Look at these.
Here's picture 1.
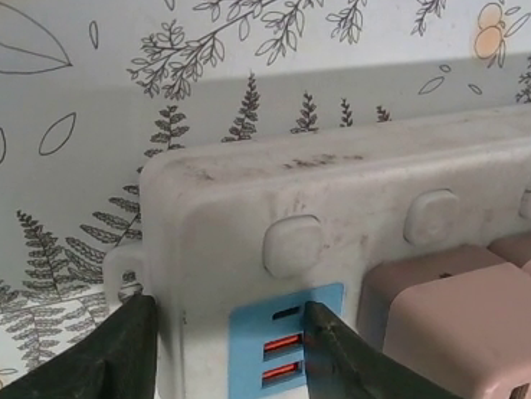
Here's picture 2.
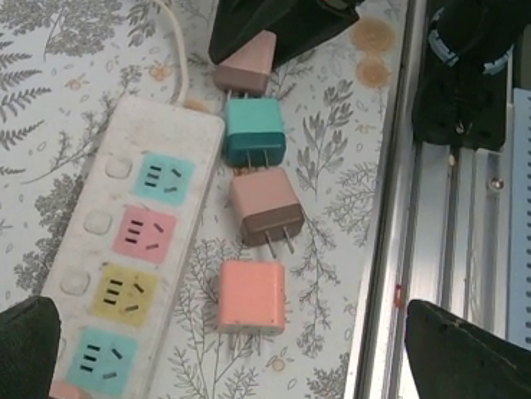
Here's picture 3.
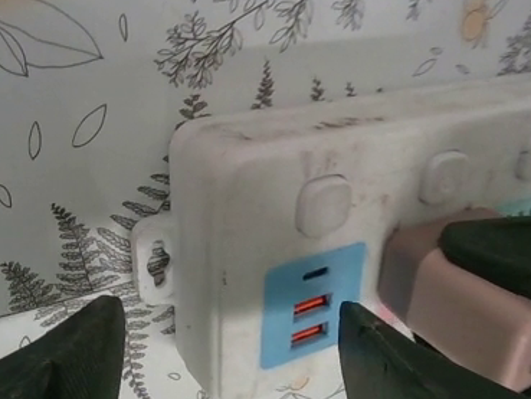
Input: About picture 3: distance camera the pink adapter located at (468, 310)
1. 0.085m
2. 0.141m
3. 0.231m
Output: 2.
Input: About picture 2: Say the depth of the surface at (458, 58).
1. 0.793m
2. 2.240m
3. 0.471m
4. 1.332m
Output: 3.
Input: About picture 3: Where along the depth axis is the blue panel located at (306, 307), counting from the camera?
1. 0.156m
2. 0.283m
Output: 1.
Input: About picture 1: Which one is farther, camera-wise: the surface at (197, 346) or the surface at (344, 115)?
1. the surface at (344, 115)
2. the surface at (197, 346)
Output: 1.
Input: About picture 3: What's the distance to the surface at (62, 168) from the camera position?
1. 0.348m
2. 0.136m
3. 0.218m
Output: 2.
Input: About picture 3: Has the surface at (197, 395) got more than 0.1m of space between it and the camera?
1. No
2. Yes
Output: 2.
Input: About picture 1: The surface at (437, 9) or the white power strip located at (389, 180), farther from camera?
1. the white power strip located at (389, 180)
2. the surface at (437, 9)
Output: 2.
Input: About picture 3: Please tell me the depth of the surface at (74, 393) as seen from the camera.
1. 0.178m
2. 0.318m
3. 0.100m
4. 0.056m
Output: 3.
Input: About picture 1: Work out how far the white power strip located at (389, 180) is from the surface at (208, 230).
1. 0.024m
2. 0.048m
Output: 2.
